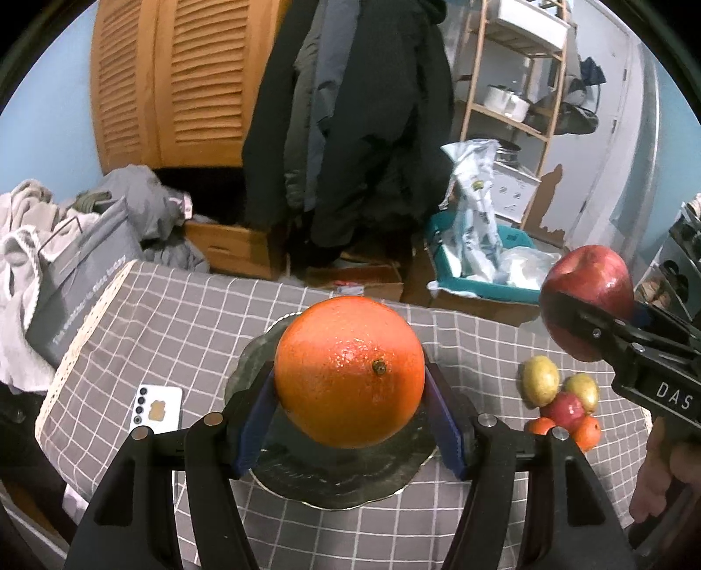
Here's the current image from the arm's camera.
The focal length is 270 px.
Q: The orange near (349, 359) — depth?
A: 8.9 cm
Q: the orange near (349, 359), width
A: 5.7 cm
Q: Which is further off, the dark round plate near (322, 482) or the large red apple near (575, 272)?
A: The dark round plate
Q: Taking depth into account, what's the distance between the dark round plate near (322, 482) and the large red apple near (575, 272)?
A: 25.8 cm
